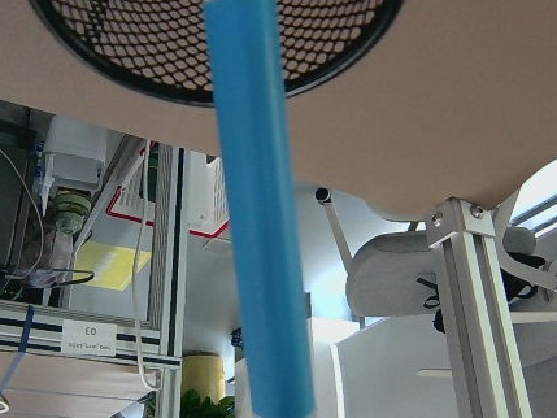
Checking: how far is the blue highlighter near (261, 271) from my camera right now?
4.4in
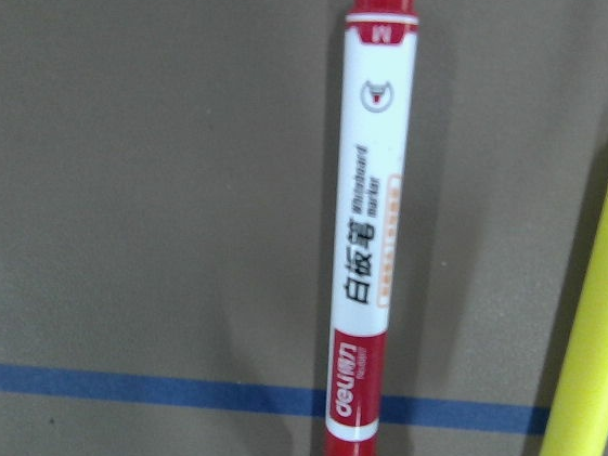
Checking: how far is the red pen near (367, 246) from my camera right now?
4.6in
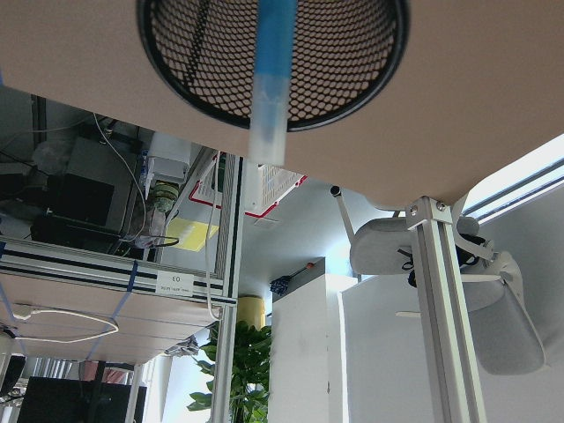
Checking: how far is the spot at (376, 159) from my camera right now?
14.5in
